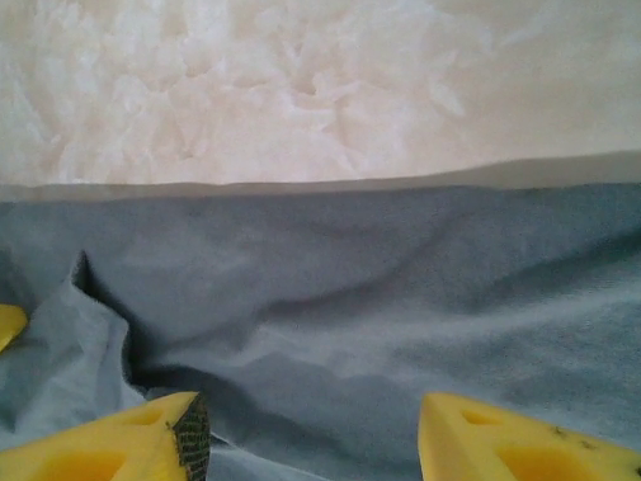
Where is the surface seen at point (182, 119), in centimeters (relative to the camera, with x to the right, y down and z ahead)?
(-7.7, -6.8, 27.6)

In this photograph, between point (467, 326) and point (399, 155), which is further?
point (399, 155)

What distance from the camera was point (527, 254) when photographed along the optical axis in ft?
0.566

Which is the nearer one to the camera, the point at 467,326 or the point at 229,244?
the point at 467,326

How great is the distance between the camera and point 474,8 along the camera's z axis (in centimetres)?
18.4

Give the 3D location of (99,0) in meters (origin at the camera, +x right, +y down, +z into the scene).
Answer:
(-0.139, -0.151, 0.306)

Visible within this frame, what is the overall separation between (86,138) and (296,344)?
8.28 inches

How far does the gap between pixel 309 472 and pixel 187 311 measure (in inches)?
4.19

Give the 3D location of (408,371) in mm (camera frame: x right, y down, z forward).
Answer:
(35, 53, 204)

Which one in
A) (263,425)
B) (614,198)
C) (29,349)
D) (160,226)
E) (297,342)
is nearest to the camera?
(614,198)

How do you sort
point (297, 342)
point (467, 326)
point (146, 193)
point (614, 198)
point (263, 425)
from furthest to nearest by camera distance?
1. point (146, 193)
2. point (263, 425)
3. point (297, 342)
4. point (467, 326)
5. point (614, 198)

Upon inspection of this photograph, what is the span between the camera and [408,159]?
20.5 centimetres

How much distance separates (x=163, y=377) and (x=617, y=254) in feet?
0.788

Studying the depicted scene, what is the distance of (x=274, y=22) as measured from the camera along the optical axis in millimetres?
234

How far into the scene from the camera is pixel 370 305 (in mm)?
209

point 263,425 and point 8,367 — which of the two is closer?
point 263,425

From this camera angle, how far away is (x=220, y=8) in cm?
25.1

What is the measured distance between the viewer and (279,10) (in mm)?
231

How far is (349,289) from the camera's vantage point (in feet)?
0.710

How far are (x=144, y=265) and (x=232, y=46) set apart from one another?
13.3cm

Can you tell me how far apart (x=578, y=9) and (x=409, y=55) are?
6.1 cm

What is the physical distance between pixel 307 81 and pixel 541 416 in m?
0.167

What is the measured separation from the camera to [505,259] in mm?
175
